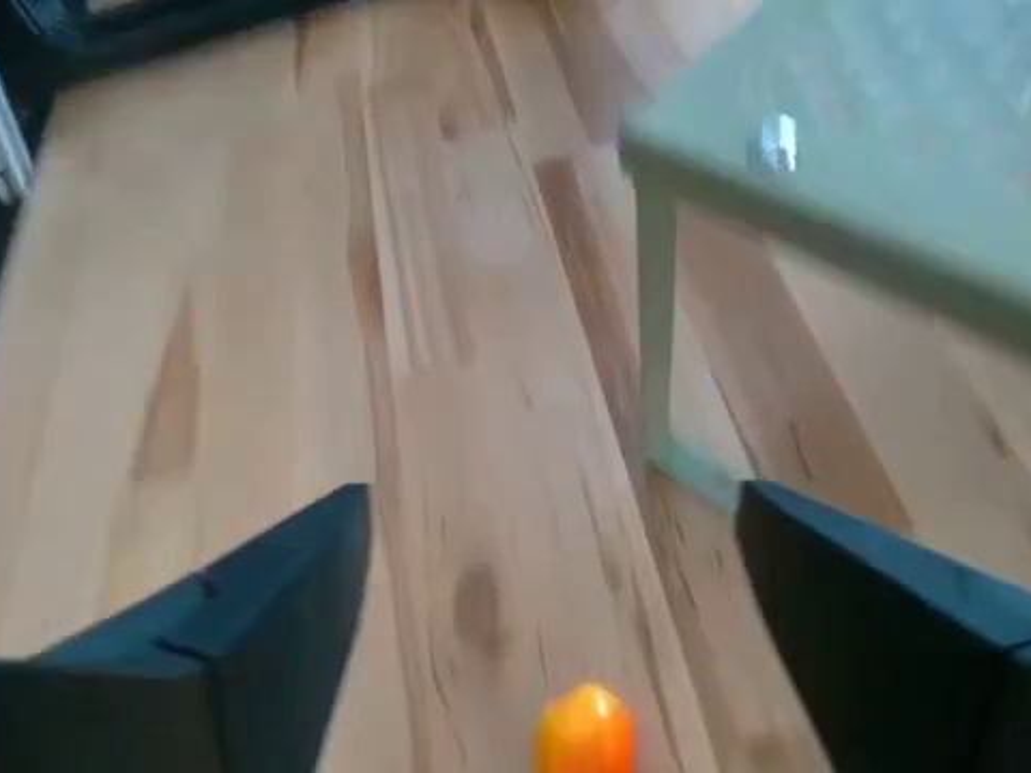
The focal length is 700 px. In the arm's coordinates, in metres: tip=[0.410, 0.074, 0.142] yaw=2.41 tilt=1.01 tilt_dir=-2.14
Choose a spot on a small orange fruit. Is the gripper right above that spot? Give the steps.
Small orange fruit: at (585, 726)
Spot straight below the gripper: (651, 701)
Error right in the image: about -0.018 m
Error up in the image: about -0.011 m
Image right, in the arm's axes = (cos(yaw), sin(yaw)) = (cos(2.41), sin(2.41)) = (-0.744, 0.668)
Image up, in the arm's axes = (-sin(yaw), cos(yaw)) = (-0.668, -0.744)
Move = error right * image right + error up * image up = -0.018 * (-0.744, 0.668) + (-0.011) * (-0.668, -0.744) = (0.021, -0.004) m
New position = tip + move = (0.410, 0.074) + (0.021, -0.004) = (0.431, 0.070) m
Distance to move = sqrt(0.021^2 + (-0.004)^2) = 0.021 m
Lined up (within 0.02 m)? 0.021 >= 0.02, so no
